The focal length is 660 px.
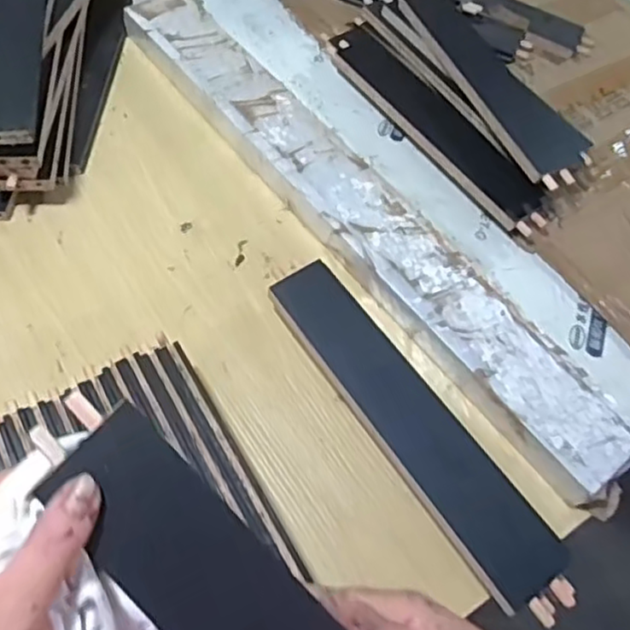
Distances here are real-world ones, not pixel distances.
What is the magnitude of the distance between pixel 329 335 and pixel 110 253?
22.5cm

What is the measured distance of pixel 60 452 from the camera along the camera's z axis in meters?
0.292

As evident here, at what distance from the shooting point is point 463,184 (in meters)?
0.700

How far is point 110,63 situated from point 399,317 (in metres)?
0.433

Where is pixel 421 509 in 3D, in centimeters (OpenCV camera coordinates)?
(7.8, 14.4, 54.2)

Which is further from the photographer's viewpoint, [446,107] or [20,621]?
[446,107]

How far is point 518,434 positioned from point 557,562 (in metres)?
0.098

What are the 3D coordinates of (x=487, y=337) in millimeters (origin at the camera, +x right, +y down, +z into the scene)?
(143, 15, 581)

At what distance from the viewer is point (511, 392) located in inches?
22.07

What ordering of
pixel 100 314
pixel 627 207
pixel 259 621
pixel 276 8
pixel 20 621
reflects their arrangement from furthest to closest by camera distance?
1. pixel 276 8
2. pixel 627 207
3. pixel 100 314
4. pixel 259 621
5. pixel 20 621

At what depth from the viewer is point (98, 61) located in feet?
2.304

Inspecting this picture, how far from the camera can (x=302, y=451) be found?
55.5cm

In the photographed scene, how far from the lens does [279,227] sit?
2.125 feet

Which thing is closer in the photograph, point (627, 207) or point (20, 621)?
point (20, 621)

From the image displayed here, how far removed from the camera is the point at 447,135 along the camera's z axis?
2.399 feet

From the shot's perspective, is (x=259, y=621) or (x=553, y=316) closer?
(x=259, y=621)

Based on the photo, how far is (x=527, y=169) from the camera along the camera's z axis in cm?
67.7

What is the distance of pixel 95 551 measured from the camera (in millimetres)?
288

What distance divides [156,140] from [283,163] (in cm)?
15.1

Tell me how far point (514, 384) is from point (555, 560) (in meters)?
0.127

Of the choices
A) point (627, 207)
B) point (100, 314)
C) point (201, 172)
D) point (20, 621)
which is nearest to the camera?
point (20, 621)

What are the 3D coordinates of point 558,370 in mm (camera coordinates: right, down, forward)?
(197, 41, 576)

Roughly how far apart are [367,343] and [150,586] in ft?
0.989
